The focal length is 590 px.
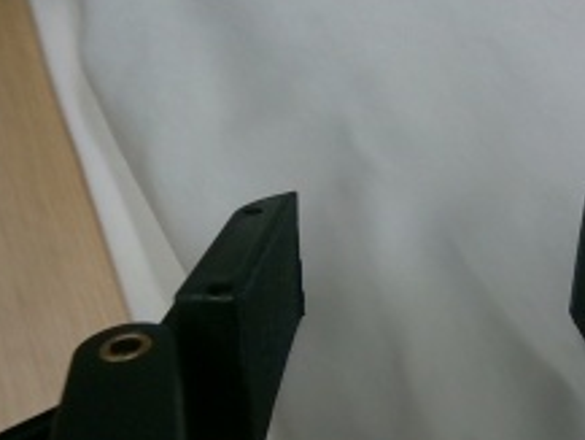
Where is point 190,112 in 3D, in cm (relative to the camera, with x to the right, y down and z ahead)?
(-2.7, -2.9, 16.4)

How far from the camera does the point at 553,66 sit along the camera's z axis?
0.514 ft

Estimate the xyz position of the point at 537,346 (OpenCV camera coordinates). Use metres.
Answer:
(0.052, 0.027, 0.119)

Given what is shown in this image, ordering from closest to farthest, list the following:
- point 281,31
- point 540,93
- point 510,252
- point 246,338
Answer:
point 246,338 → point 510,252 → point 540,93 → point 281,31

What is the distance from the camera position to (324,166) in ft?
0.488

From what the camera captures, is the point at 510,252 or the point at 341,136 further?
the point at 341,136

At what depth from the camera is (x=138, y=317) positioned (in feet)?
0.447

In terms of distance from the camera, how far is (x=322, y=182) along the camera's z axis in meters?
0.147

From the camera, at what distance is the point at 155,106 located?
0.546 ft

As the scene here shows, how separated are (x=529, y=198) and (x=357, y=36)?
0.071 metres

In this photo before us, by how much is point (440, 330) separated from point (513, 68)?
8.1 centimetres

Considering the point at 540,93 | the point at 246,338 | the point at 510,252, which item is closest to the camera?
the point at 246,338

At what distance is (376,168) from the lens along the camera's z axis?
0.147 meters

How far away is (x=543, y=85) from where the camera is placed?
15.4 centimetres

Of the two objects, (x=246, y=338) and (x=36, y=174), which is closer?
(x=246, y=338)

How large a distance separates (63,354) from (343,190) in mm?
71

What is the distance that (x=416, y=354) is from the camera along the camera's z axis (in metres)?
0.123

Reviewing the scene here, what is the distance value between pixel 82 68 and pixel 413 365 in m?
0.125

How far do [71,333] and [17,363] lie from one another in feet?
0.038

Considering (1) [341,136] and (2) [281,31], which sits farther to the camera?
(2) [281,31]

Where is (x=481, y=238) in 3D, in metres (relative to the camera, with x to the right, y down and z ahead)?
(0.045, 0.005, 0.134)

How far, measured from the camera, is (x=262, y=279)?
81mm

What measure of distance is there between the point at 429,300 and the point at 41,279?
8.8 centimetres
